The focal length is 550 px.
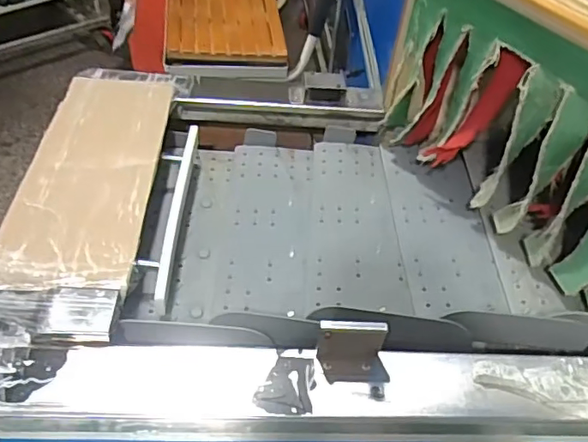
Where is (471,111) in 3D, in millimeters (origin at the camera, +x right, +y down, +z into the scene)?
(232, -143, 727)

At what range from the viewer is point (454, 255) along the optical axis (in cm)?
73.7

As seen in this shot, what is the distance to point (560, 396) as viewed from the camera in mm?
554

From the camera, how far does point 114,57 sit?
7.552 ft

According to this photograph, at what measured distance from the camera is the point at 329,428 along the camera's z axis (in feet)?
1.90

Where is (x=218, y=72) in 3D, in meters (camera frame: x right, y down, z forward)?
(-0.167, -0.327, 1.250)

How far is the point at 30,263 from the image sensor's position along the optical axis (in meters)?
0.62

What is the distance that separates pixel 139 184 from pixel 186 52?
0.60 metres

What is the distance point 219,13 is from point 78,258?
0.90 m

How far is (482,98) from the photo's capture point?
0.71 metres

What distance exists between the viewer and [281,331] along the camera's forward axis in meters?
0.62

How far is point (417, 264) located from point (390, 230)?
68mm

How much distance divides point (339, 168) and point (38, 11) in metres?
1.77

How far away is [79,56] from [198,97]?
1614 mm

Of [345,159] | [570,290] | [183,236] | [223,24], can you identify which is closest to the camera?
[570,290]

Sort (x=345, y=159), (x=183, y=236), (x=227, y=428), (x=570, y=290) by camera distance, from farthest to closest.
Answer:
(x=345, y=159)
(x=183, y=236)
(x=570, y=290)
(x=227, y=428)

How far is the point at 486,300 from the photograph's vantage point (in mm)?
676

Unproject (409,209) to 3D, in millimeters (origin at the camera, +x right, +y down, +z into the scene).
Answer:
(167, -16, 795)

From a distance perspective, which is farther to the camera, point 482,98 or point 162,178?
point 162,178

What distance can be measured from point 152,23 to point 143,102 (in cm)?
101.3

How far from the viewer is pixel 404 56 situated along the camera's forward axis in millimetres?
817

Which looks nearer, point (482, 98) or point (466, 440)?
point (466, 440)

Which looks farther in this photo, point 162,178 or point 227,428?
point 162,178
